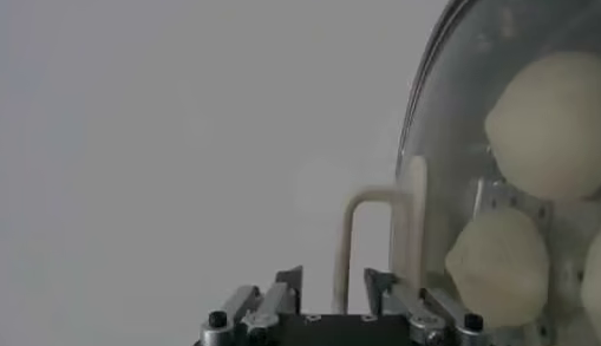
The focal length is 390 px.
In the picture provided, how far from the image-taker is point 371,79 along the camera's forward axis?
1.711ft

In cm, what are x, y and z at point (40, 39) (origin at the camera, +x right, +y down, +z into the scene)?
(-35.5, -18.2, 54.5)

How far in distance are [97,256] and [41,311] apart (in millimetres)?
106

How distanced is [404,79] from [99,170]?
429 millimetres

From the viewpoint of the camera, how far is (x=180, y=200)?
20.55 inches

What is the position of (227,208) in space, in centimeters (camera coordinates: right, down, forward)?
(-9.6, 4.7, 51.5)

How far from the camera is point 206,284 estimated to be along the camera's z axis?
1.678ft

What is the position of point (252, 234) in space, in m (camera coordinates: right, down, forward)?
(-0.063, 0.081, 0.510)

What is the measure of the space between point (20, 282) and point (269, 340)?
537mm

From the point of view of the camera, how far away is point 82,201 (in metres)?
0.531

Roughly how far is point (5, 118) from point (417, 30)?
0.576 meters

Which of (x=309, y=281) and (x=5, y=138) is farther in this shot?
(x=5, y=138)

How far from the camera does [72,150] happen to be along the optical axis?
1.758ft

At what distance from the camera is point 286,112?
0.520 metres

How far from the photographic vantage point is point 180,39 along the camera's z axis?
0.534 metres

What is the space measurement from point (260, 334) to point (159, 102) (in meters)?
0.450

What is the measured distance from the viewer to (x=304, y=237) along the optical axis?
0.508 meters

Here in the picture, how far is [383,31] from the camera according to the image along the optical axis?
526mm

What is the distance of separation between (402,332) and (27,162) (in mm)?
571
